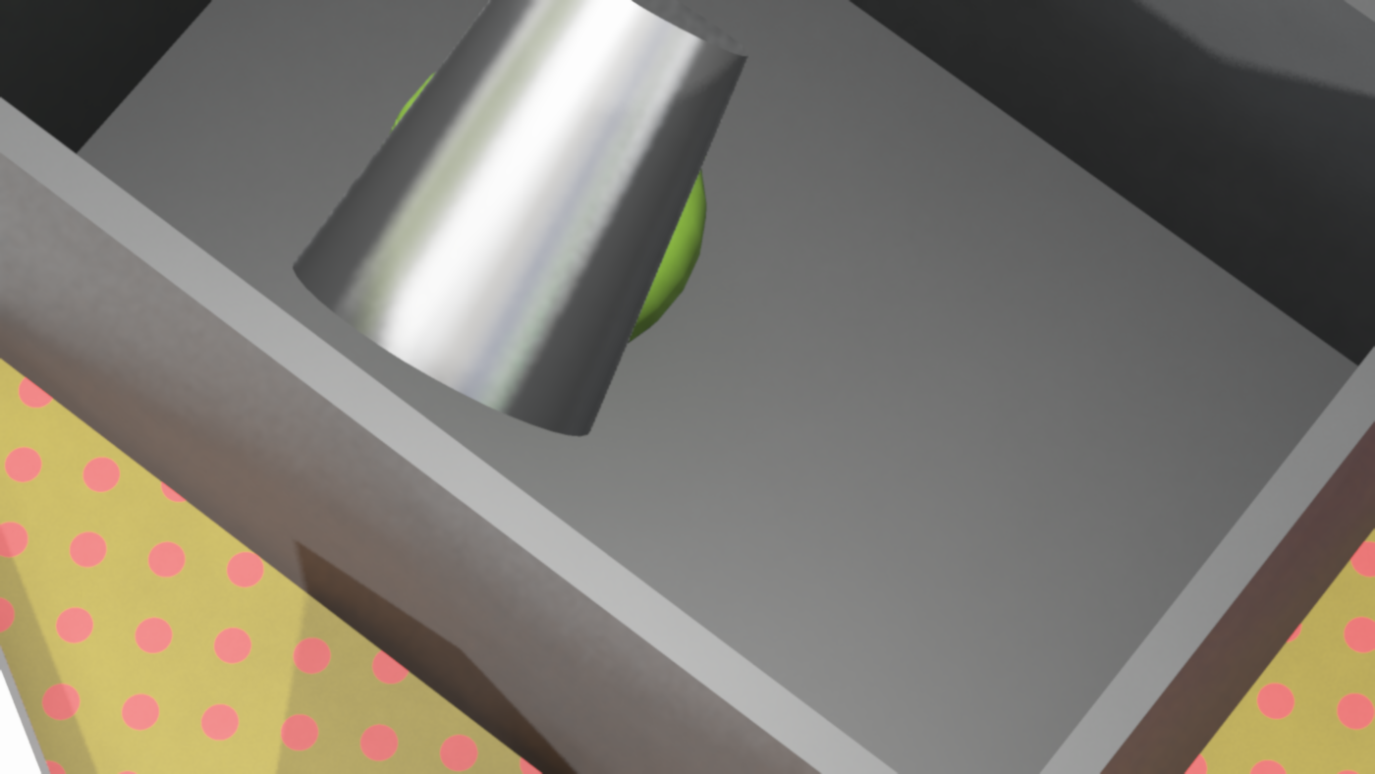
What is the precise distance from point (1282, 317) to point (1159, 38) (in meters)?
0.105

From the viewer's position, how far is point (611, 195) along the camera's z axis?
1.037 meters

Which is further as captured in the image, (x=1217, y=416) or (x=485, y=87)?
(x=1217, y=416)

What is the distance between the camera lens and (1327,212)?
110.3cm

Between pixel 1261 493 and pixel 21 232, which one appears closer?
pixel 1261 493

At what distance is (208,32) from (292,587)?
0.137 metres

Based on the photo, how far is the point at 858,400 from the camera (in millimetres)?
1159

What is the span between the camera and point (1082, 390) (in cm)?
116.0

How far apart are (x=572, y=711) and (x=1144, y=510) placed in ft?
0.532

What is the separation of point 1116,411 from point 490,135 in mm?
195

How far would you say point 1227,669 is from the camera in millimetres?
1055

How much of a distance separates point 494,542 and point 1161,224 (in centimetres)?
24.9

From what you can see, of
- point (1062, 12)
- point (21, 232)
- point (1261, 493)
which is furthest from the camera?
point (1062, 12)

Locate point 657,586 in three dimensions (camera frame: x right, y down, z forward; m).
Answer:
(-0.007, 0.045, 1.144)

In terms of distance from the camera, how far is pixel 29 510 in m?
1.152

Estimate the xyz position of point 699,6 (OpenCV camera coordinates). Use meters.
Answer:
(0.003, -0.090, 1.191)

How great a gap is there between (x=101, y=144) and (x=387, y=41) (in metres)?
0.071

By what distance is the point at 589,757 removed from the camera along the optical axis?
1.085 metres

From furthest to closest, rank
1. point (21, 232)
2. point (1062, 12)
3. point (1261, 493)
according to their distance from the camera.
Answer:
point (1062, 12) > point (21, 232) > point (1261, 493)

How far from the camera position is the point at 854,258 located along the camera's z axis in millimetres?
1170

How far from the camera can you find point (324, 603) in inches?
44.96

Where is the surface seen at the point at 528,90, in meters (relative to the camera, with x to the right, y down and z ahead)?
(-0.032, -0.061, 1.034)
